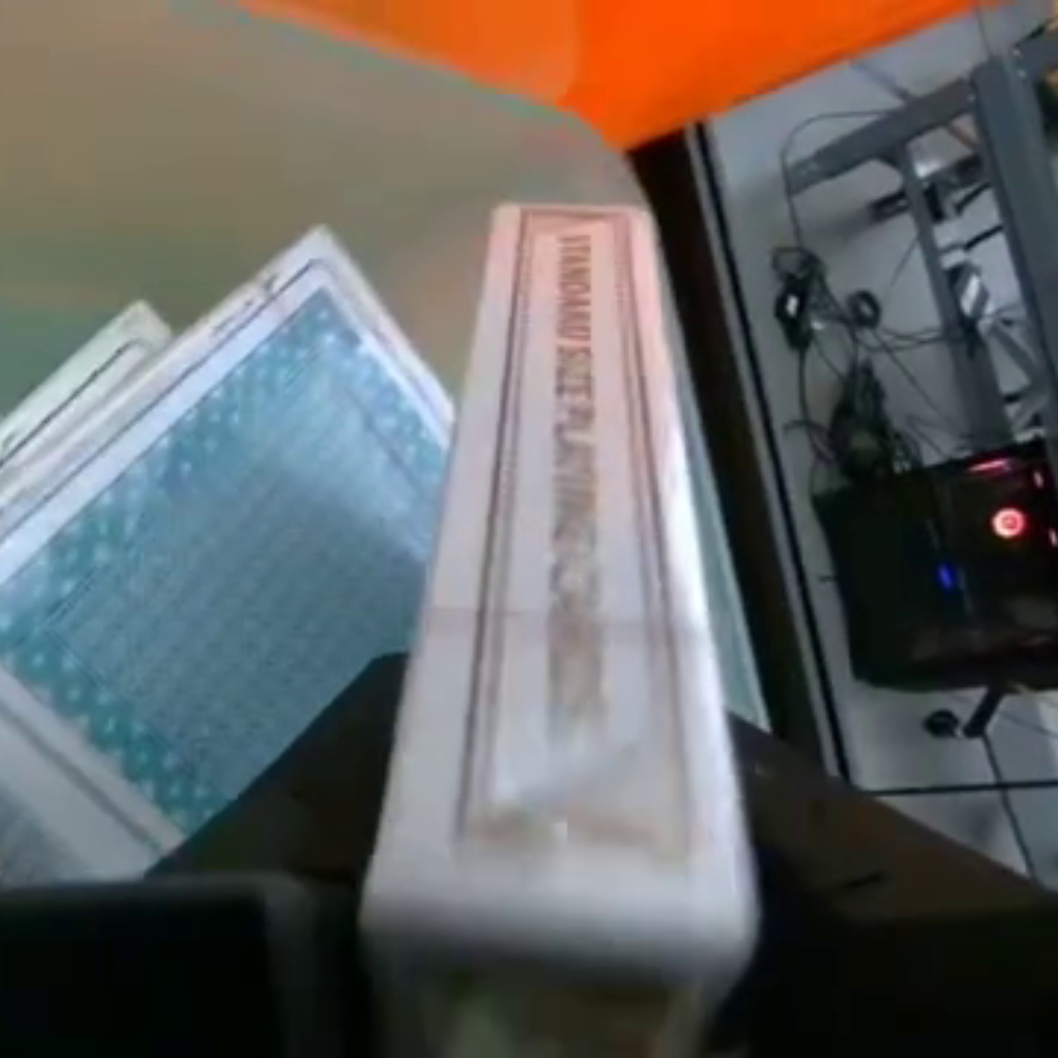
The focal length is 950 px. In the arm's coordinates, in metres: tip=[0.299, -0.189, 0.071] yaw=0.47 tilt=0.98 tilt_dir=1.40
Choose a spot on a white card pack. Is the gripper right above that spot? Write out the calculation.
White card pack: at (559, 589)
Where the gripper would land: (224, 756)
Error right in the picture ≈ -0.024 m (measured parallel to the ground, though from here the point appears right of the landing spot)
Error up in the picture ≈ 0.001 m
Picture right, in the arm's axes = (cos(yaw), sin(yaw)) = (cos(0.47), sin(0.47)) = (0.892, 0.453)
Picture up, in the arm's axes = (-sin(yaw), cos(yaw)) = (-0.453, 0.892)
Move = error right × picture right + error up × picture up = -0.024 × (0.892, 0.453) + 0.001 × (-0.453, 0.892) = (-0.022, -0.010) m
Target = tip + move = (0.299, -0.189) + (-0.022, -0.010) = (0.277, -0.199) m
Length of the move = √((-0.022)² + (-0.010)²) = 0.024 m
Lined up (within 0.02 m)? 0.024 ≥ 0.02, so no
